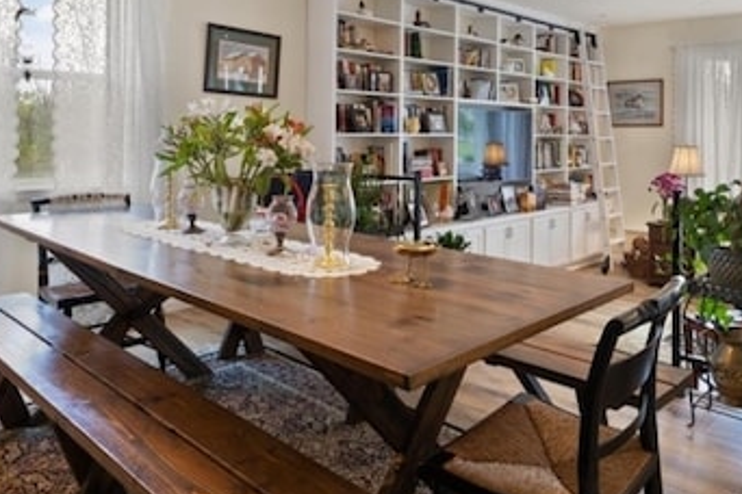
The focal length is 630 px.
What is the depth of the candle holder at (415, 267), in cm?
180.8
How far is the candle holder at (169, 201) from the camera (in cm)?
257.6
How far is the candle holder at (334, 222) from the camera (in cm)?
194.9
